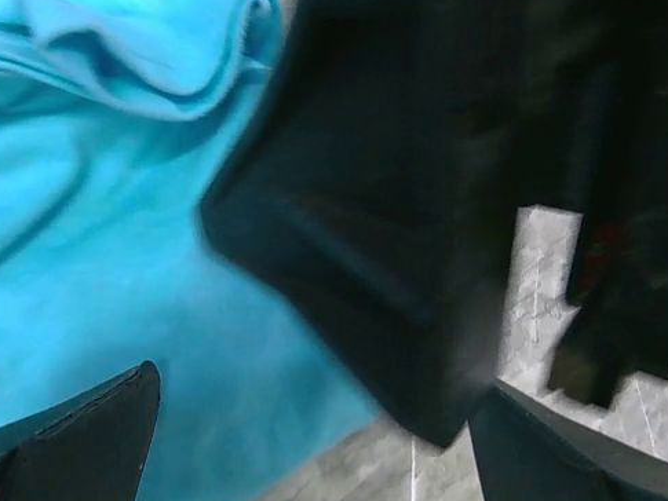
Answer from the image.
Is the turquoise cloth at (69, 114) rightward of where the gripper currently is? no
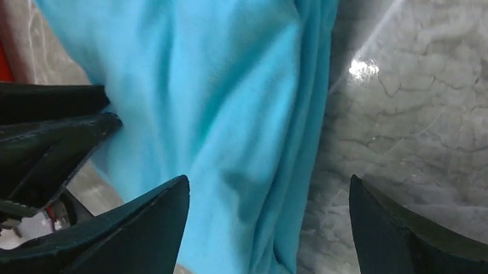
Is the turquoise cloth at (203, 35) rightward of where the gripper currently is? no
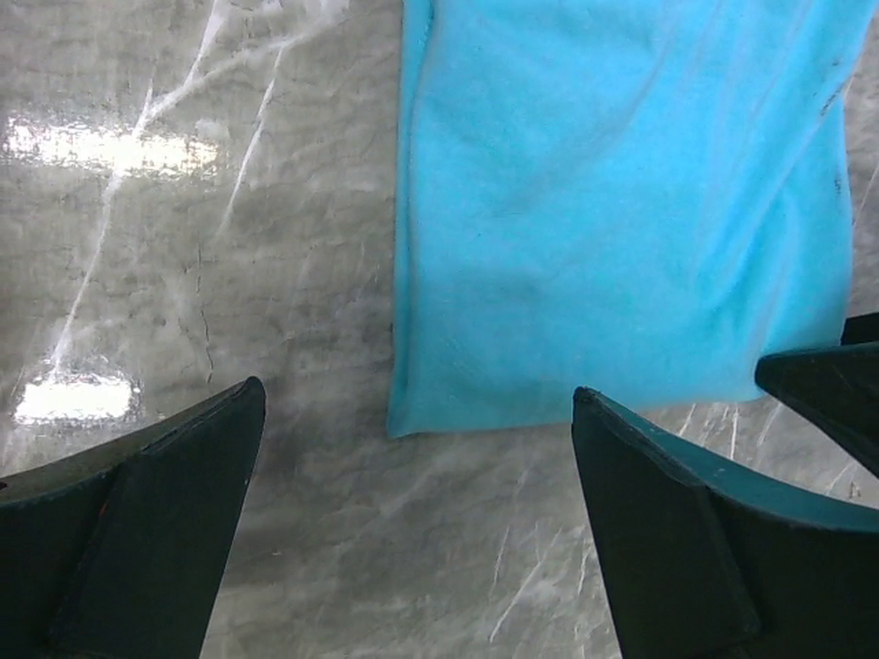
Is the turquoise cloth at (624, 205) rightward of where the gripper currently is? yes
